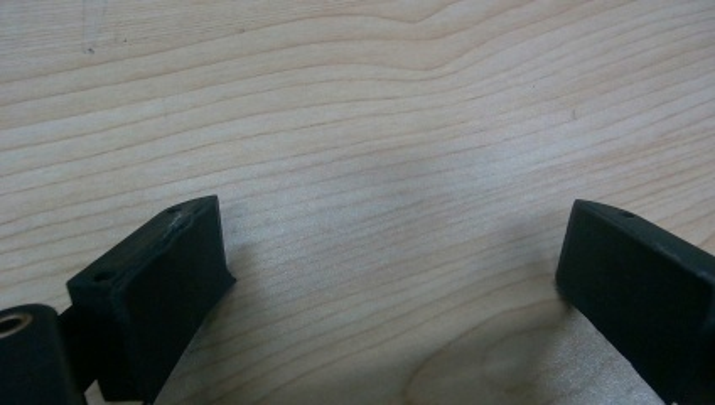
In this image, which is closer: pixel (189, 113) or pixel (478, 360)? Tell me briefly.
Pixel (478, 360), I think.
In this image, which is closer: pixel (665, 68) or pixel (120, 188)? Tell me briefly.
Pixel (120, 188), I think.
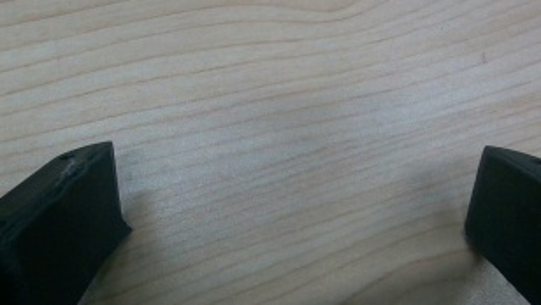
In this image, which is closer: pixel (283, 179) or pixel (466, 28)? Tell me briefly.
Pixel (283, 179), I think.
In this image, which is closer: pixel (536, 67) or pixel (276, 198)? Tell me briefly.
Pixel (276, 198), I think.
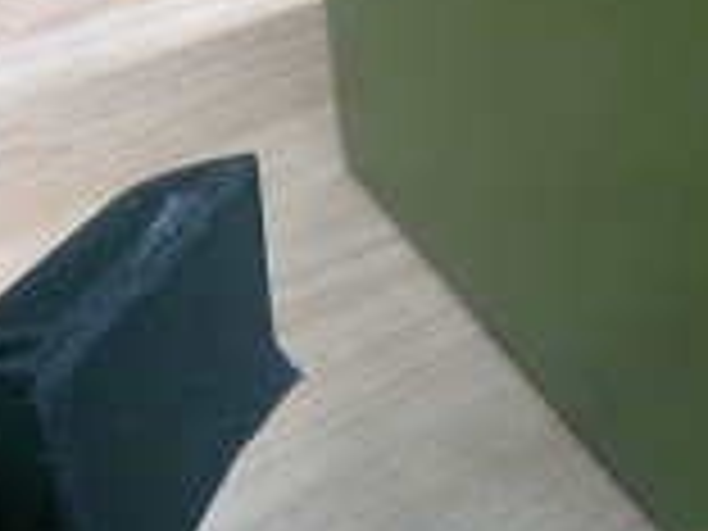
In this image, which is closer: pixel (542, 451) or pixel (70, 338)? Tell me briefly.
Pixel (70, 338), I think.
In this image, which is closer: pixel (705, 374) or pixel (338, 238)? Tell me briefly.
Pixel (705, 374), I think.
